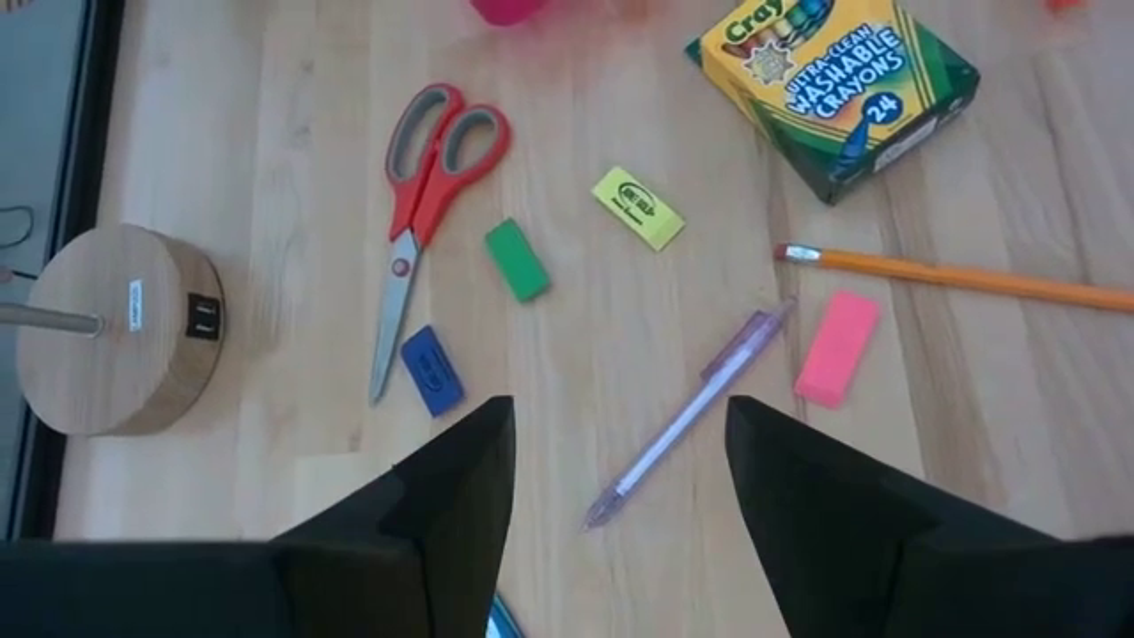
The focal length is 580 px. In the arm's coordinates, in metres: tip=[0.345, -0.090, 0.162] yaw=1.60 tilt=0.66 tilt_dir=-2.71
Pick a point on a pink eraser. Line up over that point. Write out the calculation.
Pink eraser: at (837, 346)
Spot straight below the gripper: (700, 450)
Gap right in the image ~ 0.061 m
Gap up in the image ~ 0.043 m
Image right, in the arm's axes = (cos(yaw), sin(yaw)) = (cos(1.60), sin(1.60)) = (-0.029, 1.000)
Image up, in the arm's axes = (-sin(yaw), cos(yaw)) = (-1.000, -0.029)
Move = gap right * image right + gap up * image up = 0.061 * (-0.029, 1.000) + 0.043 * (-1.000, -0.029) = (-0.045, 0.060) m
New position = tip + move = (0.345, -0.090) + (-0.045, 0.060) = (0.300, -0.030) m
Length of the move = sqrt((-0.045)**2 + 0.060**2) = 0.075 m
Lined up before moving (within 0.02 m)? 0.075 >= 0.02, so no
